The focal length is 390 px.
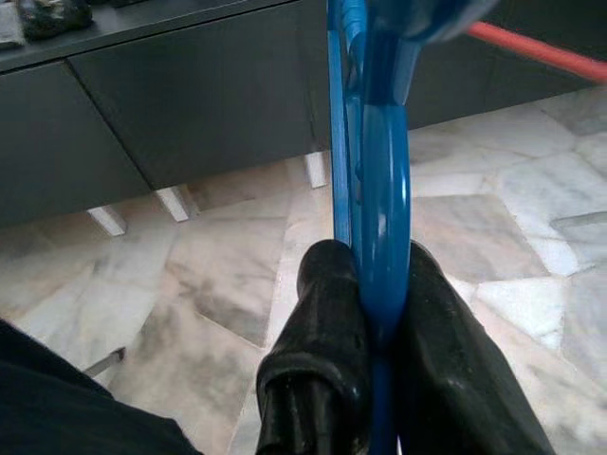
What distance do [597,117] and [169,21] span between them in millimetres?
1173

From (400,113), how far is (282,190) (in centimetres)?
106.1

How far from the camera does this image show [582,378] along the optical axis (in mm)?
690

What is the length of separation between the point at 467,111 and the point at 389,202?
883mm

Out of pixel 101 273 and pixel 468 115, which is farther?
pixel 101 273

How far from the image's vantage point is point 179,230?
1092mm

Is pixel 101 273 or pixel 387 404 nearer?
pixel 387 404

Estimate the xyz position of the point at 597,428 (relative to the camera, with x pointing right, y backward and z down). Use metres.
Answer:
(0.494, -0.641, 0.346)

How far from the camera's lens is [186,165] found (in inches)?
33.03

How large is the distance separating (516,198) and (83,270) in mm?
1171

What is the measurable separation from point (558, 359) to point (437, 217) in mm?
395

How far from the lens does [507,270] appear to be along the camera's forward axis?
0.847 meters

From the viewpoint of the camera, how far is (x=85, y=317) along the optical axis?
0.960 metres

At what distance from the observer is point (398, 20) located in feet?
0.198

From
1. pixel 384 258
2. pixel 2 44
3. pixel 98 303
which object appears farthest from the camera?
pixel 98 303

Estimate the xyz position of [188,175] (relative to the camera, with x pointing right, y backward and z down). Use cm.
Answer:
(-25.9, -85.5, -10.7)

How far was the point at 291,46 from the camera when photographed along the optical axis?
2.110 feet

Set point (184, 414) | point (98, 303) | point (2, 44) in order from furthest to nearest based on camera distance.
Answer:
point (98, 303) → point (184, 414) → point (2, 44)

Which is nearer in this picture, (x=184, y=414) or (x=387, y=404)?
(x=387, y=404)

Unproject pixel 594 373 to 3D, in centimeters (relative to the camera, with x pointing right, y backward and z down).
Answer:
(53.2, -69.4, 27.4)

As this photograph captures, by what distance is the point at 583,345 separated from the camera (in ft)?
2.379

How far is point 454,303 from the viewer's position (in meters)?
0.063

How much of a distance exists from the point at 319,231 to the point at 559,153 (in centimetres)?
69.0
